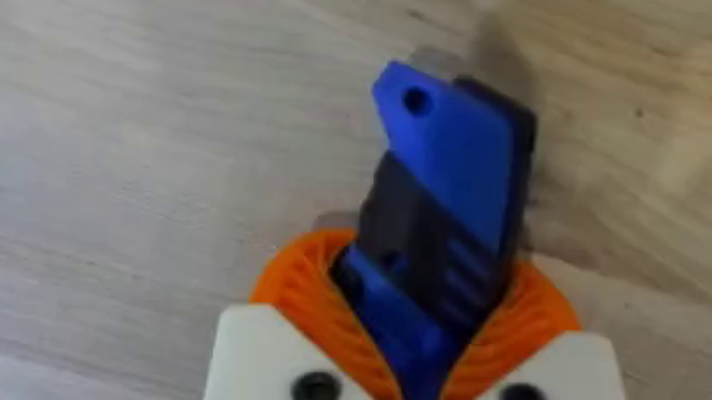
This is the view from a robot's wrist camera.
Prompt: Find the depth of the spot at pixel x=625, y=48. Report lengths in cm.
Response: 18.8 centimeters.

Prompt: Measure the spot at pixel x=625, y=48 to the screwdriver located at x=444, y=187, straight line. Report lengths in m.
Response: 0.074 meters.

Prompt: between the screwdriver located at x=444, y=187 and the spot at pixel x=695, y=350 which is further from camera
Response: The spot at pixel x=695, y=350.

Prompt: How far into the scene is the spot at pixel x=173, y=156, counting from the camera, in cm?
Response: 21.1 centimeters.

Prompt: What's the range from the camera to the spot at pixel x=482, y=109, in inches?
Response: 6.6 inches.

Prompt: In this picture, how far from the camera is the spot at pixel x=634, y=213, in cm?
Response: 20.0 centimeters.

